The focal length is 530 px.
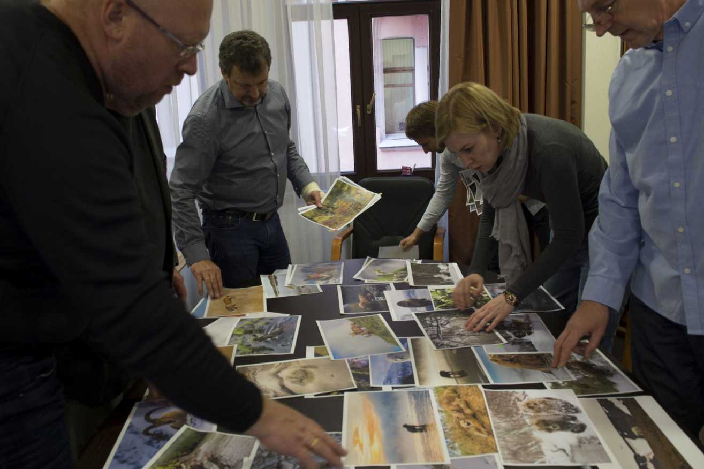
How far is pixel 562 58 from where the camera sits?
350 centimetres

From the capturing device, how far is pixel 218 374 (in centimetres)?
75

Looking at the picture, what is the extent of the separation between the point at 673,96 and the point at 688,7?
19 cm

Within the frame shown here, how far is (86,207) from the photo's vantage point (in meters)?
0.68

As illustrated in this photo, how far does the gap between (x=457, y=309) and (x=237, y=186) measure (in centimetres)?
121

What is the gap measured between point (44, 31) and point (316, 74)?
2952 millimetres

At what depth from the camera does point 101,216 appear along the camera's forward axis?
690 millimetres

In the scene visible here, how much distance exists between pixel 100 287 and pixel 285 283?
1.35 meters

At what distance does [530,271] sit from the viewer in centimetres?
158

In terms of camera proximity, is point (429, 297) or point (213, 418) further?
point (429, 297)

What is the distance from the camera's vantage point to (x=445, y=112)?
1.73 meters

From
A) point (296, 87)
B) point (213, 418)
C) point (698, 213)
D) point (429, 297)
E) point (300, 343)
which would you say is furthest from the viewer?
point (296, 87)

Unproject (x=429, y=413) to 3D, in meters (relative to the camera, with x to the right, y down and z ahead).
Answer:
(0.16, 0.36, 1.10)

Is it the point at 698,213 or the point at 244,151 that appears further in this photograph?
the point at 244,151

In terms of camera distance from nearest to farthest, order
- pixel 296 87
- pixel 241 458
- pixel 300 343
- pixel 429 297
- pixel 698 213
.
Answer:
pixel 241 458, pixel 698 213, pixel 300 343, pixel 429 297, pixel 296 87

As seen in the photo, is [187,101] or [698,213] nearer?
[698,213]

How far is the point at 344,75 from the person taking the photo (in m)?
3.72

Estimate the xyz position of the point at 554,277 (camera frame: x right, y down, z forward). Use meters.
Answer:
(0.78, 0.16, 2.06)

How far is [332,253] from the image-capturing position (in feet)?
9.84

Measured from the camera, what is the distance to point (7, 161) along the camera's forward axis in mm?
667

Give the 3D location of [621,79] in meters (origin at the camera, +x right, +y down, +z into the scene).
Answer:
(0.69, -0.39, 1.36)

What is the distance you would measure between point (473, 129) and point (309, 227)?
2.20 metres

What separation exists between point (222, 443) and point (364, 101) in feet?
10.0
